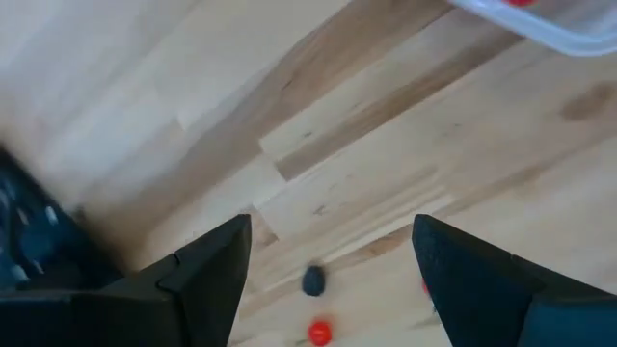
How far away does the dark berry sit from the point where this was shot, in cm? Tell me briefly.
Roughly 32.8 cm from the viewpoint.

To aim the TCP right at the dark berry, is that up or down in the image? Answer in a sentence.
The answer is down.

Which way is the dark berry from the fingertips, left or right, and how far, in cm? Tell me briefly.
Roughly 0.8 cm to the left for the dark berry.

